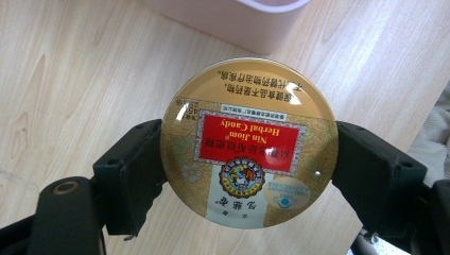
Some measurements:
Input: I'd like to know the width of the round gold candy tin at (248,135). Use centimetres. Round it. Spell it out.
Output: seven centimetres
Input: Please report the distance between the lens and the round gold candy tin at (248,135). Use centimetres. Round it. Spell it out.
Output: nine centimetres
